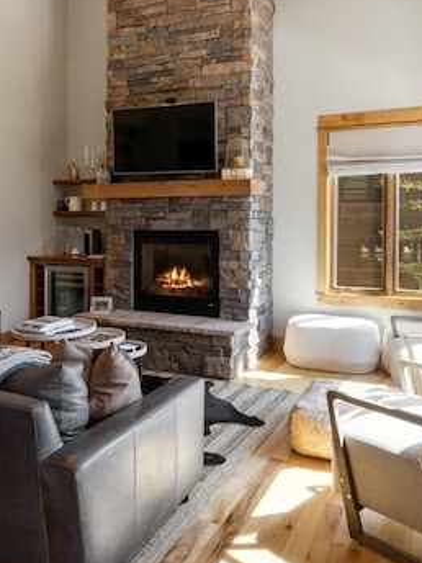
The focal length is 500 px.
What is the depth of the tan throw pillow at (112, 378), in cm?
187.0
